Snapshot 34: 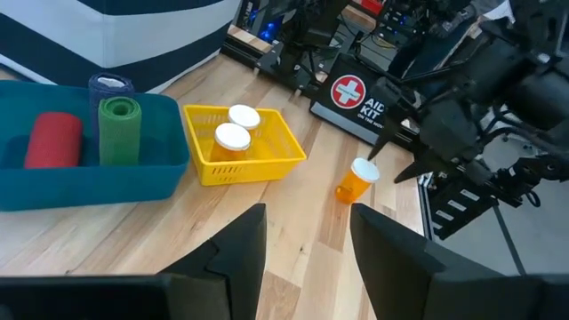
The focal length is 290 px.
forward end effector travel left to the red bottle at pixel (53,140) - 19.1 centimetres.
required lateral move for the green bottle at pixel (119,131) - Left.
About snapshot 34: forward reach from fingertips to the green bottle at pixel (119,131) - 17.0 centimetres.
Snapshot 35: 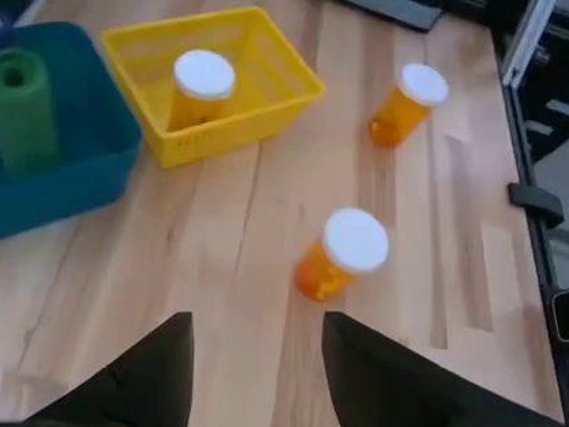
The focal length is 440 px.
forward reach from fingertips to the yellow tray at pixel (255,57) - 35.1 centimetres.
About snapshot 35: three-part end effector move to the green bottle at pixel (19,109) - 12.3 centimetres left; 4.5 centimetres up; 15.7 centimetres forward.
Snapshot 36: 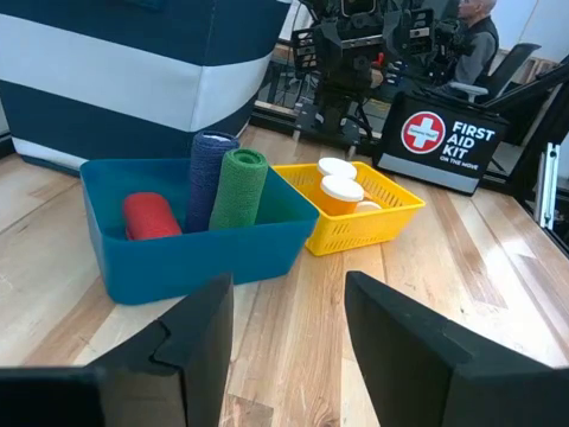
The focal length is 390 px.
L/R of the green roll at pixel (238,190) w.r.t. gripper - Left.
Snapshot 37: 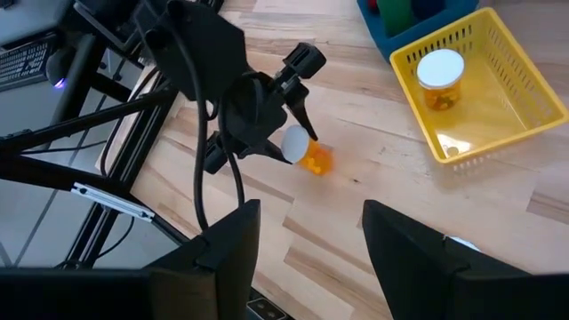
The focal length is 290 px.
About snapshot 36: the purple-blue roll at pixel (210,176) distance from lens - 33.8 centimetres.
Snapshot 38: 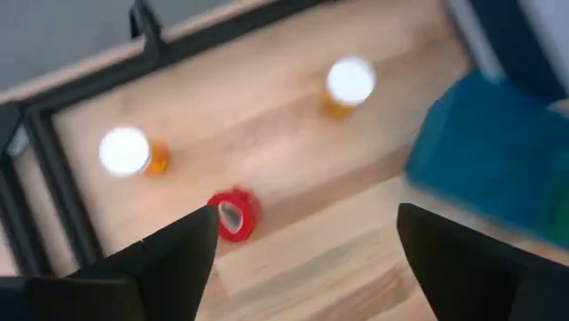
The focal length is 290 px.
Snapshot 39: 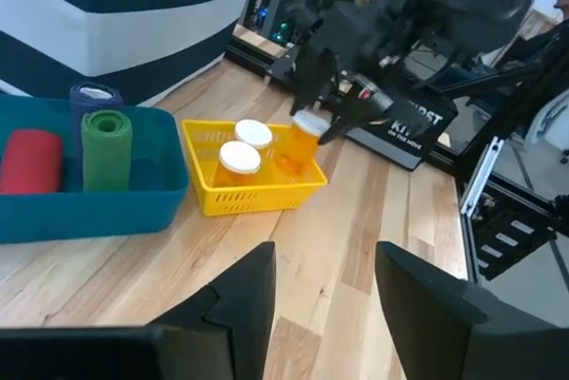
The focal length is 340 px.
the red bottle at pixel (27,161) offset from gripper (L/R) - 25.2 centimetres left.
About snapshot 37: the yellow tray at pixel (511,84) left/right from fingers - 24.1 centimetres right.
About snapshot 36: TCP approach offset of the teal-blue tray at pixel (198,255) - 16.7 centimetres.
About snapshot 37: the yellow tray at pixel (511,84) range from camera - 31.8 centimetres.
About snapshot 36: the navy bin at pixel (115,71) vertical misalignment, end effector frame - 6.2 centimetres up.
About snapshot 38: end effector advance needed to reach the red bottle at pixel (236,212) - 10.5 centimetres.
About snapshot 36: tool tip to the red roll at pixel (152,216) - 24.9 centimetres.
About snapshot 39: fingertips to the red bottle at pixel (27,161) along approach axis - 19.5 centimetres.
